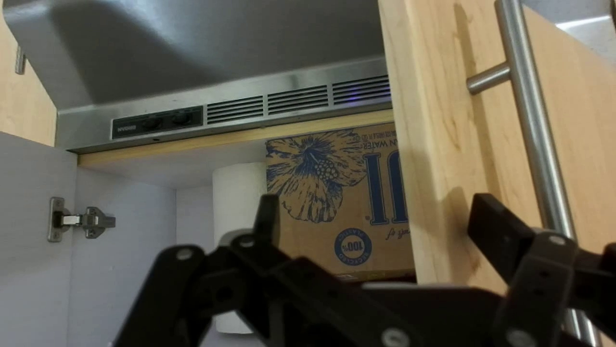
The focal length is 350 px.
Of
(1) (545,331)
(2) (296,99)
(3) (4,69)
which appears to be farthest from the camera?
(3) (4,69)

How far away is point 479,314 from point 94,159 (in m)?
0.60

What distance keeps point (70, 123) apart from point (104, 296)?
27.6cm

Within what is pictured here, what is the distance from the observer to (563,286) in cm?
8.9

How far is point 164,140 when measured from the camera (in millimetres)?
522

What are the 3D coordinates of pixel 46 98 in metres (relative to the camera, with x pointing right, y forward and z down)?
(-0.417, 0.559, -0.120)

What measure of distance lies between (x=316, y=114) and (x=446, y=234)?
1.106 ft

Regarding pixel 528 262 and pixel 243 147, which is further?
pixel 243 147

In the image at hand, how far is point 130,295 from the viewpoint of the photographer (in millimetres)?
613

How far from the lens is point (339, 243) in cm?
44.5

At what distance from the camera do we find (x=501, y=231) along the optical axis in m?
0.14

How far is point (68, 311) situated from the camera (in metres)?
0.50

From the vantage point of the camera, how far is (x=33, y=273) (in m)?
0.45

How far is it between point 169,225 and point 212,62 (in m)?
0.41

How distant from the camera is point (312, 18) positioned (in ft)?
1.36

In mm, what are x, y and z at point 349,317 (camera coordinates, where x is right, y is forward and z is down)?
(8, 76, 31)

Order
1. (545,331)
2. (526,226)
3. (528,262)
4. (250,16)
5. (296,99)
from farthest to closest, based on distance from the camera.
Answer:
(296,99)
(250,16)
(526,226)
(528,262)
(545,331)

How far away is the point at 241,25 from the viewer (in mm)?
425

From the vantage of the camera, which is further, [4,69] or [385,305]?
[4,69]

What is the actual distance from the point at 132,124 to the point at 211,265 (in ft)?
1.58

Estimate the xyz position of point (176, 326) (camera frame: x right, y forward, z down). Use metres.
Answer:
(-0.031, 0.081, 0.035)

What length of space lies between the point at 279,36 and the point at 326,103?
101 millimetres

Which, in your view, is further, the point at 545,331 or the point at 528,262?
the point at 528,262
